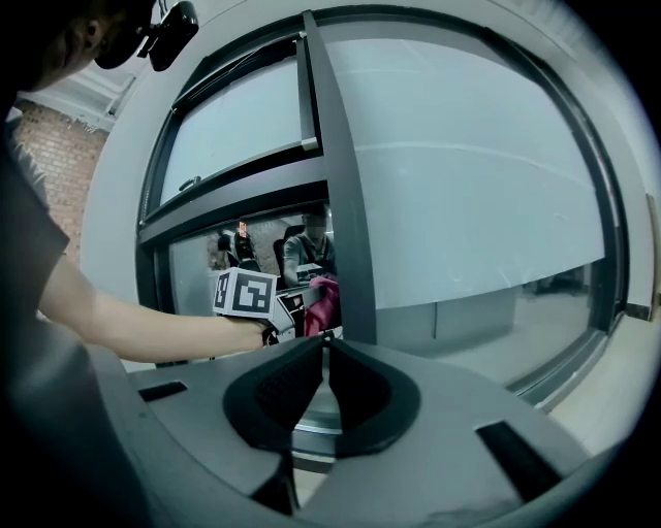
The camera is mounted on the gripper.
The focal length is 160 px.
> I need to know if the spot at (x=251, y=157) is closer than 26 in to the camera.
yep
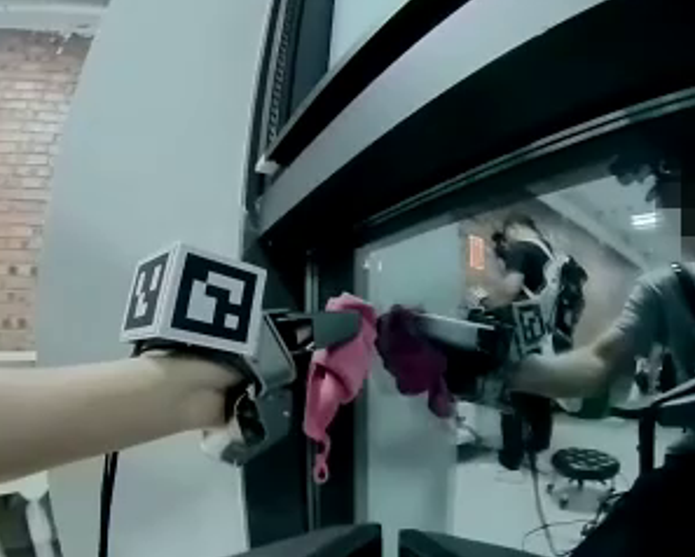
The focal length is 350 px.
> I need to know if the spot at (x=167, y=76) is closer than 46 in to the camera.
yep
